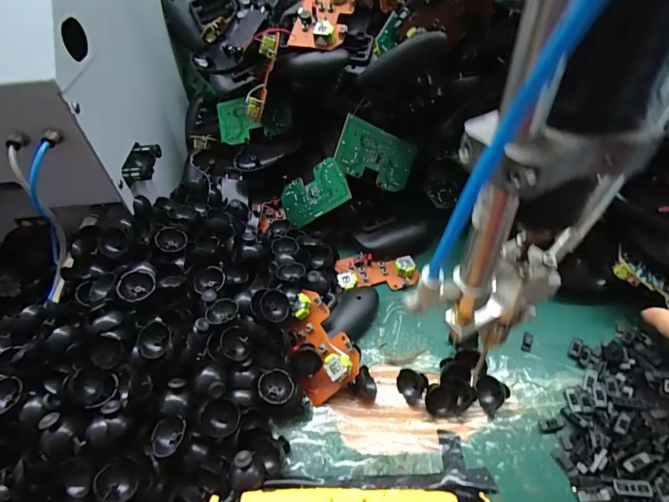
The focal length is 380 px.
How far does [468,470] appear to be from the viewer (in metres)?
0.284

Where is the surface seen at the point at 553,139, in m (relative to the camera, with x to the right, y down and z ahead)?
(0.061, -0.031, 0.107)

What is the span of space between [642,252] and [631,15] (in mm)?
351

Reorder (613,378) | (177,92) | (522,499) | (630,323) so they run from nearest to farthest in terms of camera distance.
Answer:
(522,499)
(613,378)
(630,323)
(177,92)

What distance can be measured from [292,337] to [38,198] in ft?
0.801

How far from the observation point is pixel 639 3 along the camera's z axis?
0.094 metres

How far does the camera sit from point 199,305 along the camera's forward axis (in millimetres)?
338

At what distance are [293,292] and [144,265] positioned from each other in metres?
0.134

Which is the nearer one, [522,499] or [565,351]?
[522,499]

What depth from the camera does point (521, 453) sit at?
290mm

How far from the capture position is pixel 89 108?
328 millimetres

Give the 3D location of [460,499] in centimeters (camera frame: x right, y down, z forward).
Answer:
(8.4, 16.7, 25.7)

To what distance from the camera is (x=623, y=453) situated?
0.276 meters

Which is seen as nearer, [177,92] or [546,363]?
[546,363]

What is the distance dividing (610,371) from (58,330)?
45.3 centimetres

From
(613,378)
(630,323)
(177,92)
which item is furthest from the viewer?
(177,92)

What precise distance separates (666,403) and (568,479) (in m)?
0.102

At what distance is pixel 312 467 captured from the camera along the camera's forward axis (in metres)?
0.289

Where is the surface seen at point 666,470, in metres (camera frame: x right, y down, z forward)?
(0.226, 0.149, 0.264)

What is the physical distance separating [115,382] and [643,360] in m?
0.432

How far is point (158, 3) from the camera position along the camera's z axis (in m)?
0.498

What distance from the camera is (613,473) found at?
27.1 cm

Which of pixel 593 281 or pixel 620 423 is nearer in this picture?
pixel 620 423
